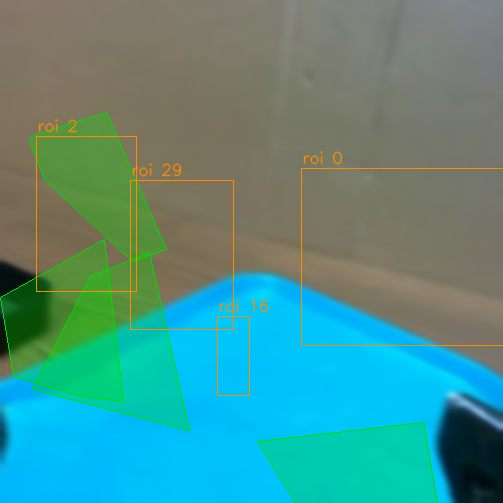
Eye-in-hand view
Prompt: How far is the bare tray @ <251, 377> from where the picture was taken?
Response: 38.5 cm.

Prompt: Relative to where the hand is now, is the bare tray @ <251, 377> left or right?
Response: Right.

